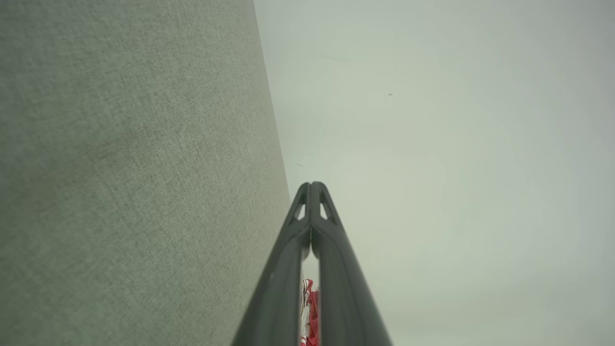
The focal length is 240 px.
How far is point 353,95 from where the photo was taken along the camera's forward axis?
47.9cm

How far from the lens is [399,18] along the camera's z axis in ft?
1.314
